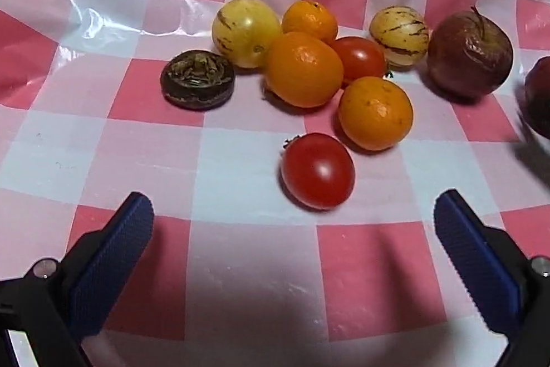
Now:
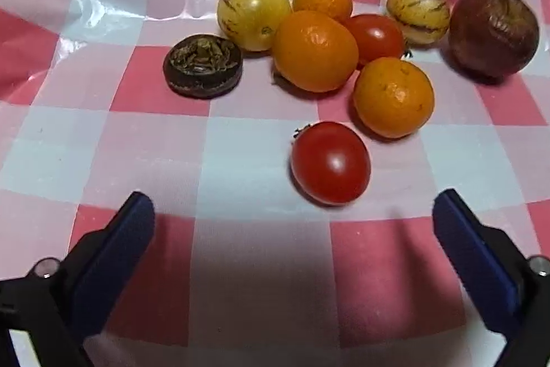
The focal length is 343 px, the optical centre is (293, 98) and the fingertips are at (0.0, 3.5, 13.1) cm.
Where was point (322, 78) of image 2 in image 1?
[309, 94]
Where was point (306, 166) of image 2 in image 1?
[295, 173]
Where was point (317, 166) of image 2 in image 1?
[305, 173]
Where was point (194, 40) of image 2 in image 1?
[191, 55]
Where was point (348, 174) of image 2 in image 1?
[334, 180]
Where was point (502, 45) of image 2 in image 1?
[477, 67]
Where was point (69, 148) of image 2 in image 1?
[67, 152]
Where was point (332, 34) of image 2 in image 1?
[320, 54]
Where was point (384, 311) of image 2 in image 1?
[369, 308]
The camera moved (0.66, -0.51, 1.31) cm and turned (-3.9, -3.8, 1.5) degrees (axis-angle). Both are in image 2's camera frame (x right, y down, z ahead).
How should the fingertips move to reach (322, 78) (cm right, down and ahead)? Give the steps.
In image 1: (309, 94)
Lens distortion: small
Without the rotation = (309, 94) rotated by (3.9, 3.8, -1.5) degrees = (332, 70)
Disparity in x = 332 - 322 = 10 px
Pixels from centre = 332 - 293 = 39 px
Depth = (focal length × move right - pixels from centre × move ahead) / disparity = (343 × 0.66 - 39 × 1.31) / 10 = (226.38 - 51.09) / 10 = 175.29 / 10 = 17.5 cm
Right of the camera = (x - centre x) × depth / focal length = (322 - 293) × 17.5 / 343 = 1.5 cm
Down from the camera = (y - centre y) × depth / focal length = (78 - 98) × 17.5 / 343 = -1.0 cm
From the fingertips = (right, down, depth) - fingertips = (1.5, -1.0, 17.5) - (0.0, 3.5, 13.1) = (1.5, -4.5, 4.4) cm
Would closing now pinch that exact spot? no
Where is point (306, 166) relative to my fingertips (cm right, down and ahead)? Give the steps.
In image 1: (295, 173)
Lens distortion: small
Without the rotation = (295, 173) rotated by (3.9, 3.8, -1.5) degrees = (319, 149)
Disparity in y = 149 - 166 = -17 px
Pixels from centre = 149 - 98 = 51 px
Depth = (focal length × move down - pixels from centre × move ahead) / disparity = (343 × (-0.51) - 51 × 1.31) / (-17) = (-174.93 - 66.81) / (-17) = -241.74 / (-17) = 14.2 cm
Right of the camera = (x - centre x) × depth / focal length = (306 - 293) × 14.2 / 343 = 0.5 cm
Down from the camera = (y - centre y) × depth / focal length = (166 - 98) × 14.2 / 343 = 2.8 cm
From the fingertips = (right, down, depth) - fingertips = (0.5, 2.8, 14.2) - (0.0, 3.5, 13.1) = (0.5, -0.7, 1.1) cm
Would closing now pinch that exact spot? maybe
